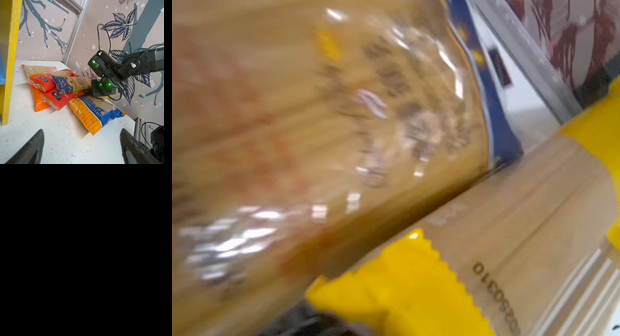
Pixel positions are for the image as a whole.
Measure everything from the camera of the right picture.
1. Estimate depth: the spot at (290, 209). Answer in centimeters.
9.2 cm.
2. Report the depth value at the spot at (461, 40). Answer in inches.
4.5 in.
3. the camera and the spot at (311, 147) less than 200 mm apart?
Yes.
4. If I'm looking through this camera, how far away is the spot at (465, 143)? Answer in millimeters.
114 mm.
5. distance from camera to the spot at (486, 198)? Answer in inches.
4.4 in.
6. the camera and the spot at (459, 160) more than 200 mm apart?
No.
